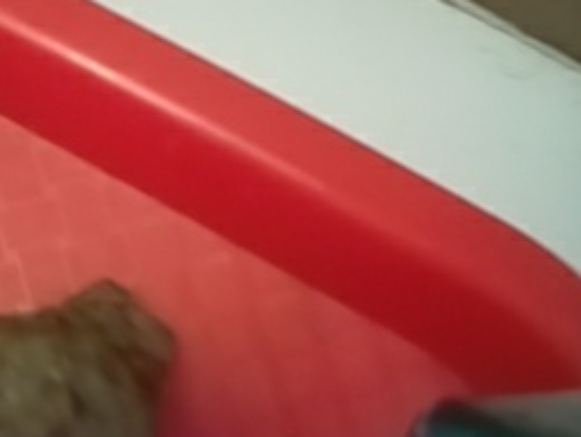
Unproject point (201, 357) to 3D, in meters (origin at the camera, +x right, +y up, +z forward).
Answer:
(-0.013, -0.020, 0.109)

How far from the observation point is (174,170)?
107mm

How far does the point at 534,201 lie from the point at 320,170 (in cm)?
5.0

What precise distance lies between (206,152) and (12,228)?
3.2 cm

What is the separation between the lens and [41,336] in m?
0.077

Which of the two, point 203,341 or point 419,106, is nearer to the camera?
point 203,341

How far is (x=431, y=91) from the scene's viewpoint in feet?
0.443

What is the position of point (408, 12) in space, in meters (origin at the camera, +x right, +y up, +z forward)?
(0.021, 0.036, 0.138)

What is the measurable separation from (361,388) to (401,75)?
55 mm

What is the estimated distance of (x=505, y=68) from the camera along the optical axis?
0.459 ft

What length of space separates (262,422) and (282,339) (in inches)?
0.50

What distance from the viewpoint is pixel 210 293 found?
111 mm

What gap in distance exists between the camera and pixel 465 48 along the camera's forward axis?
0.139 meters

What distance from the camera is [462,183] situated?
132 mm

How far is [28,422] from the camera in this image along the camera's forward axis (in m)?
0.071

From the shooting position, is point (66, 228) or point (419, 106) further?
point (419, 106)

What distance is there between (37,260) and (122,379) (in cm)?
3.7

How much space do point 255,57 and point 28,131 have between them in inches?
1.61

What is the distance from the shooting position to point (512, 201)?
0.134m

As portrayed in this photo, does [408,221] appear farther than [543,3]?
No

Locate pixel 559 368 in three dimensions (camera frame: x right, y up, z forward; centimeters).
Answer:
(3.6, -2.0, 10.5)
